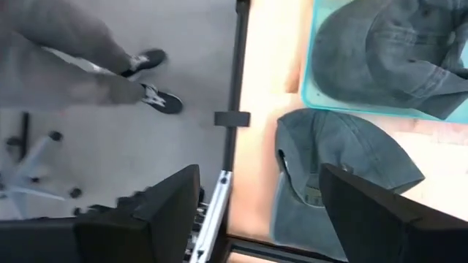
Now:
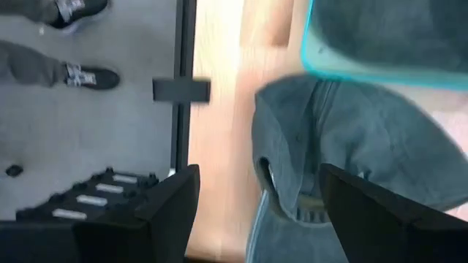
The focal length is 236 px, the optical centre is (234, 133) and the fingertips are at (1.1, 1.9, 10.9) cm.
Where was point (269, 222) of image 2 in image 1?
[286, 202]
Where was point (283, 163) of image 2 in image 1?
[294, 159]
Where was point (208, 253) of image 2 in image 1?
[244, 232]
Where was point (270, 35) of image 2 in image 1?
[286, 86]
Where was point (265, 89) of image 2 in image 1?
[283, 116]
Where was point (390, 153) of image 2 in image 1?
[365, 157]
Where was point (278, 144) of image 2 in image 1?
[290, 149]
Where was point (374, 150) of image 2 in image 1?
[352, 153]
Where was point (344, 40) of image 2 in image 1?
[330, 88]
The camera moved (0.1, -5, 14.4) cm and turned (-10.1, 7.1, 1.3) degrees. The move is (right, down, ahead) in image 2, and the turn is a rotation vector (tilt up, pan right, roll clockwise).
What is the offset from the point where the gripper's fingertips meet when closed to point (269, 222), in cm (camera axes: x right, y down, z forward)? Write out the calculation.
Match in image 1: (286, 202)
Lens distortion: small
Corrected for the turn = (286, 202) rotated by (10.1, -7.1, -1.3) degrees = (256, 157)
Disparity in y = 157 − 222 = -65 px
Pixels from centre = 157 − 133 = 24 px
Depth = (focal length × move down − pixels from centre × move ahead) ÷ disparity = (236 × (-5) − 24 × 14.4) ÷ (-65) = (-1180 − 345.6) ÷ (-65) = -1525.6 ÷ (-65) = 23.5 cm
Right of the camera = (x − centre x) × depth ÷ focal length = (269 − 234) × 23.5 ÷ 236 = 3.5 cm
Down from the camera = (y − centre y) × depth ÷ focal length = (222 − 133) × 23.5 ÷ 236 = 8.9 cm
From the fingertips = (right, down, depth) − fingertips = (3.5, 8.9, 23.5) − (1.1, 1.9, 10.9) = (2.4, 7.0, 12.6) cm
Between the fingers? no
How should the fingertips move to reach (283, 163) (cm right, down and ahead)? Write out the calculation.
Match in image 1: (294, 159)
Lens distortion: small
Corrected for the turn = (294, 159) rotated by (10.1, -7.1, -1.3) degrees = (264, 116)
Disparity in y = 116 − 163 = -47 px
Pixels from centre = 116 − 133 = -17 px
Depth = (focal length × move down − pixels from centre × move ahead) ÷ disparity = (236 × (-5) − (-17) × 14.4) ÷ (-47) = (-1180 − (-244.8)) ÷ (-47) = -935.2 ÷ (-47) = 19.9 cm
Right of the camera = (x − centre x) × depth ÷ focal length = (283 − 234) × 19.9 ÷ 236 = 4.1 cm
Down from the camera = (y − centre y) × depth ÷ focal length = (163 − 133) × 19.9 ÷ 236 = 2.5 cm
From the fingertips = (right, down, depth) − fingertips = (4.1, 2.5, 19.9) − (1.1, 1.9, 10.9) = (3.0, 0.6, 9.0) cm
Between the fingers? no
